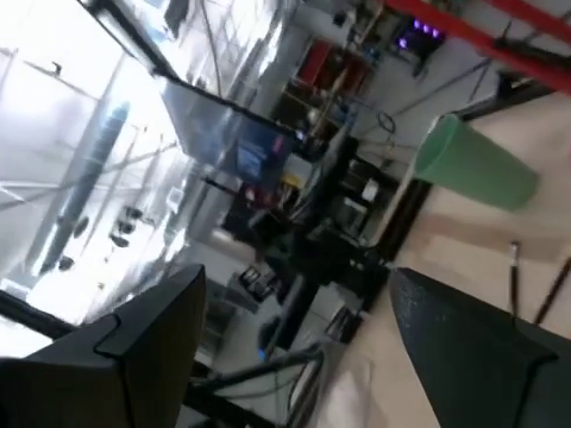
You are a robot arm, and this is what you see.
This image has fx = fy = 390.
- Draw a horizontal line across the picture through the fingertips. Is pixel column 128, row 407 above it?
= no
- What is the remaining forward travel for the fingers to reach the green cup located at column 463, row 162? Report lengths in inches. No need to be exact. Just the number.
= 14
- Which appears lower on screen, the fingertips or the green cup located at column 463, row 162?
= the fingertips
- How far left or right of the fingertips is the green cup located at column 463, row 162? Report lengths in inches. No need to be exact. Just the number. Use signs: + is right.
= 9
